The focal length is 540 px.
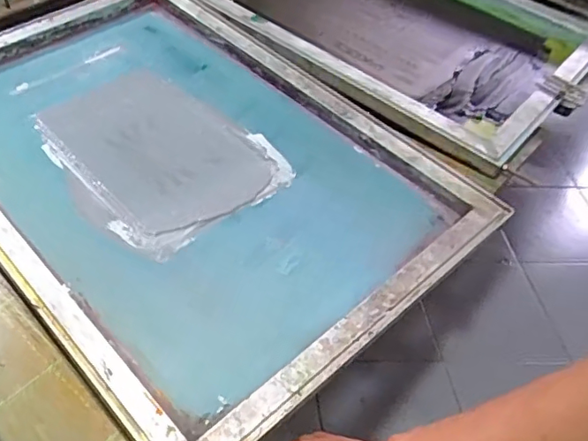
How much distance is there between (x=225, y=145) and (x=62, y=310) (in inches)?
13.53

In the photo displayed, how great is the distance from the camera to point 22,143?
73.7 centimetres

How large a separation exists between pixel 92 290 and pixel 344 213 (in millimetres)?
343

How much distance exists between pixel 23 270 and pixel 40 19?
1.798 feet

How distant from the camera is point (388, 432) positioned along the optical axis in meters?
1.701

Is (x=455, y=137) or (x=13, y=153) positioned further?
(x=455, y=137)

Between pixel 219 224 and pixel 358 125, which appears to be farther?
pixel 358 125

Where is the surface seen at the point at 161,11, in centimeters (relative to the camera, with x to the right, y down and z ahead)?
(-24.9, -38.5, 100.9)

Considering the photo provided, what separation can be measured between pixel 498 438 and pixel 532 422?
29 millimetres

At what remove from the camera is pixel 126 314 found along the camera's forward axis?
1.895 feet

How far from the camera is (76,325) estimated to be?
52.8 centimetres

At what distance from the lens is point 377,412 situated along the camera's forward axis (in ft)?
5.562

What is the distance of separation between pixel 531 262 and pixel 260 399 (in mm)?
1925

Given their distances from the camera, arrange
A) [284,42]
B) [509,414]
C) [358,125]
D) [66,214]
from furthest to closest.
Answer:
[284,42]
[358,125]
[66,214]
[509,414]

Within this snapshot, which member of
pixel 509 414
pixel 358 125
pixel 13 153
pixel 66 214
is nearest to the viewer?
pixel 509 414

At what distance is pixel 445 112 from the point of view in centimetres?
96.5

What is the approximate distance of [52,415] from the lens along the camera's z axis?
1.605 feet

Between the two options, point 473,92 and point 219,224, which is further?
point 473,92

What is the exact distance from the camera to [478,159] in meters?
0.881

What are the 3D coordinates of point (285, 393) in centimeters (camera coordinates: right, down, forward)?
(-0.9, 16.8, 51.9)

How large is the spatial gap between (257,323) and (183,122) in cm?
33.6

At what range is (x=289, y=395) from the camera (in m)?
0.518

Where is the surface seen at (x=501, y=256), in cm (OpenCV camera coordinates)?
(75.0, 14.2, 215.1)
